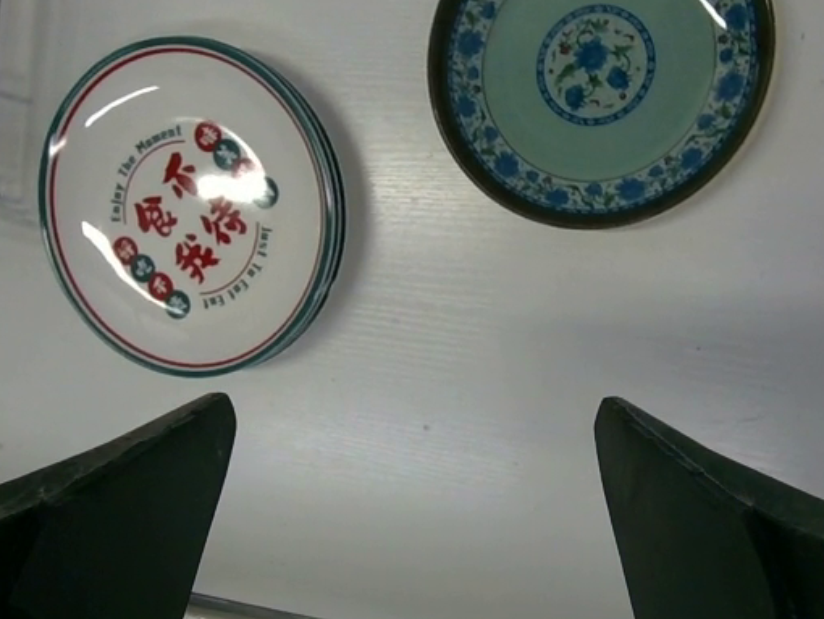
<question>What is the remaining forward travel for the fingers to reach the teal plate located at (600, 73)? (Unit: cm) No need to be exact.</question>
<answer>The teal plate located at (600, 73): 20 centimeters.</answer>
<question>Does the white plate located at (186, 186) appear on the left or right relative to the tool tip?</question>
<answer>Looks like left.</answer>
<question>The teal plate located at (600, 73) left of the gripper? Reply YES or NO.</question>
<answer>NO.</answer>
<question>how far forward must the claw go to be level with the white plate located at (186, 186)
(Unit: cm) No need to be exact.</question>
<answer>20 centimeters forward.</answer>
